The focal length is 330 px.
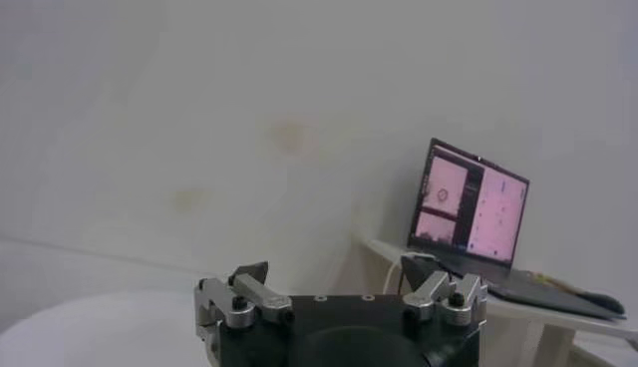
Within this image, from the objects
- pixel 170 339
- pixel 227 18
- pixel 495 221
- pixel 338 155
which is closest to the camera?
pixel 170 339

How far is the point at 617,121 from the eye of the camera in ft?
3.428

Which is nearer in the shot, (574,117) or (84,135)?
(84,135)

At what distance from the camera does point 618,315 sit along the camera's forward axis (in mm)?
664

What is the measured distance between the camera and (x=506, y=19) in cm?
85.5

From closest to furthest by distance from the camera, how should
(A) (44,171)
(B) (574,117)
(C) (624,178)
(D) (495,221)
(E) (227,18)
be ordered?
1. (A) (44,171)
2. (E) (227,18)
3. (D) (495,221)
4. (B) (574,117)
5. (C) (624,178)

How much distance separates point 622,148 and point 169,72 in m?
1.356

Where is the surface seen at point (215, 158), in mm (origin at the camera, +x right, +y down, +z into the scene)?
(-211, -63, 654)

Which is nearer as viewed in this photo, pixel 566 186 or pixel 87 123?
pixel 87 123

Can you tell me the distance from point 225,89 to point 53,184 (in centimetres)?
34.6

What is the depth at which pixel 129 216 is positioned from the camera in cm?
61.2

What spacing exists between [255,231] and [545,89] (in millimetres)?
897

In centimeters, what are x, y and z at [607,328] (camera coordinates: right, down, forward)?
(50.8, 24.6, 57.8)

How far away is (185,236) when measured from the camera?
651 millimetres

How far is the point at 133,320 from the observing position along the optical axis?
41.3 cm

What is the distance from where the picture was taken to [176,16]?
23.76 inches

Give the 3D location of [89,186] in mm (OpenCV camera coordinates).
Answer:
(-417, -5, 585)

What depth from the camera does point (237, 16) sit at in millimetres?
639

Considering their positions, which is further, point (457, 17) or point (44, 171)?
point (457, 17)

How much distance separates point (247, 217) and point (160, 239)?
17.1 cm

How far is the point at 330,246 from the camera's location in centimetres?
76.2

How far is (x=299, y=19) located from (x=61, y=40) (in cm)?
43.1

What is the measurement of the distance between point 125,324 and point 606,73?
1.371 metres
